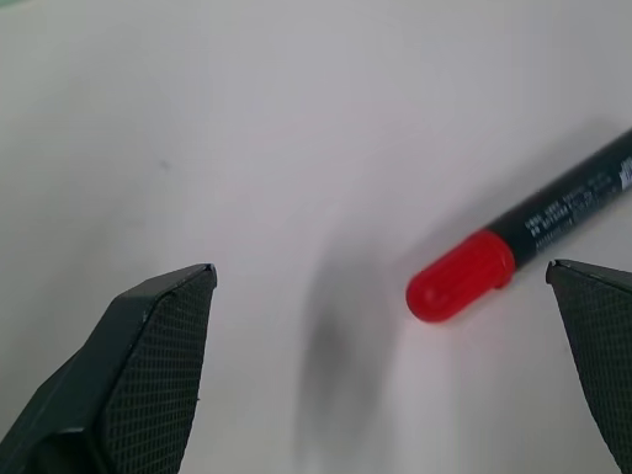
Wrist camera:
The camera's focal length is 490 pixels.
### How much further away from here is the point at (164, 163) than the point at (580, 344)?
81 mm.

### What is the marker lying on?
A pale, flat surface

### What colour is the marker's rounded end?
Red

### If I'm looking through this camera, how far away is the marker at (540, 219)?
141 mm.

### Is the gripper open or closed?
Open

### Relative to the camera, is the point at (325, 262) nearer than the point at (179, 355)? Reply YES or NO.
NO.

